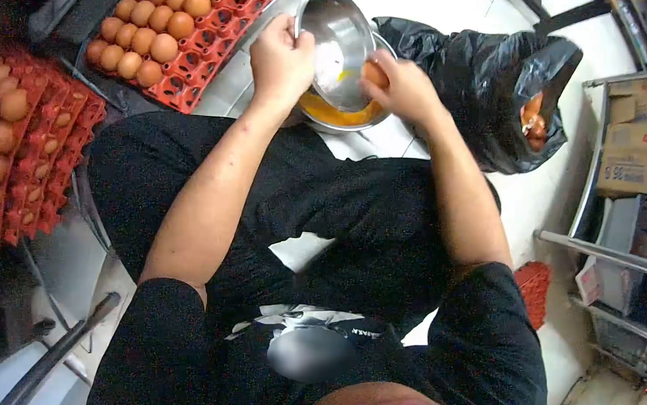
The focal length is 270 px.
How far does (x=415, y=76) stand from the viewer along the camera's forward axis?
0.383 m

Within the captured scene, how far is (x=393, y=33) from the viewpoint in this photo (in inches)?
21.89

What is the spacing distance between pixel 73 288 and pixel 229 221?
936 mm

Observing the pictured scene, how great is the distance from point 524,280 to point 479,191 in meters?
0.599

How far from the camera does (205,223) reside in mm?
302

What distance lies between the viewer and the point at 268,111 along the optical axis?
29.4 centimetres

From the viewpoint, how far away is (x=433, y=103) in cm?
38.2

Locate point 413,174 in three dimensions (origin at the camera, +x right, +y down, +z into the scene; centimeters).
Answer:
(16.5, -5.1, 47.8)

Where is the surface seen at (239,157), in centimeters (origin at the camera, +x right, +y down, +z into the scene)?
(-9.5, -5.1, 29.7)

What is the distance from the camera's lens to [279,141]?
50.3 centimetres

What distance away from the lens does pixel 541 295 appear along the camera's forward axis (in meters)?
0.699

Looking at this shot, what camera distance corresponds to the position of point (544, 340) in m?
0.708

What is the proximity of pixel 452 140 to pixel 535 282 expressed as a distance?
0.707 meters

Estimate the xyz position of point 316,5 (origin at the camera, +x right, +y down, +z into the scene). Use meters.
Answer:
(-0.011, -0.334, 0.375)

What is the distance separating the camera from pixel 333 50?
0.453m
